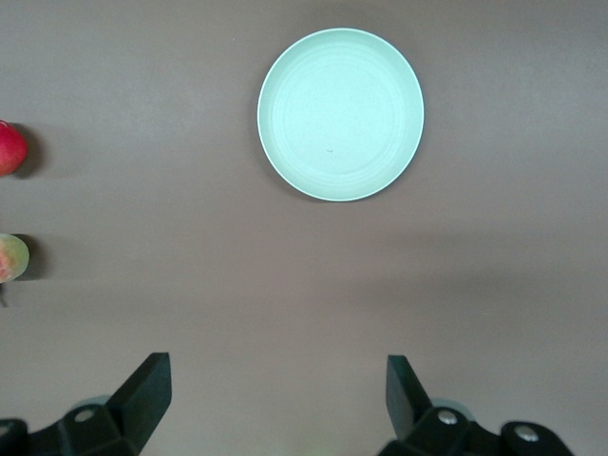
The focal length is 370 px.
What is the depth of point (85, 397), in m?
0.590
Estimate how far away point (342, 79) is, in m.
0.506
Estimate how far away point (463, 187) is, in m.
0.534
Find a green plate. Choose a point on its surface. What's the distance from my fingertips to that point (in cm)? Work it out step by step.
Where the fingertips would meet: pixel (282, 363), depth ≈ 16.4 cm
Green plate: pixel (340, 114), depth ≈ 51.5 cm
Ahead = object depth − fingertip depth = 51.5 − 16.4 = 35.1 cm
Right of the fingertips ≈ 5.9 cm
Down from the fingertips ≈ -22.1 cm
Distance = √(ahead² + right² + down²) = √(35.1² + 5.9² + (-22.1)²) = 41.9 cm
